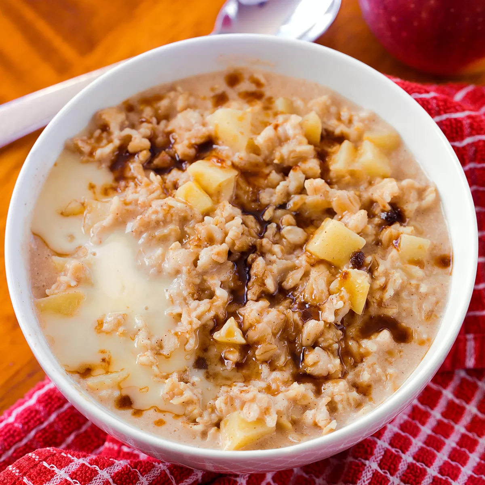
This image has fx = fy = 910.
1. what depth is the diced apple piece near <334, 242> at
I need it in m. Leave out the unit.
0.282
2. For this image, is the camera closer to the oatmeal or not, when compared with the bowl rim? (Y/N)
N
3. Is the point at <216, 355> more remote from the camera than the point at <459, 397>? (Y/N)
N
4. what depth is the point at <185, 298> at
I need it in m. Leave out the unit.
0.277
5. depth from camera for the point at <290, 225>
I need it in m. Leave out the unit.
0.291
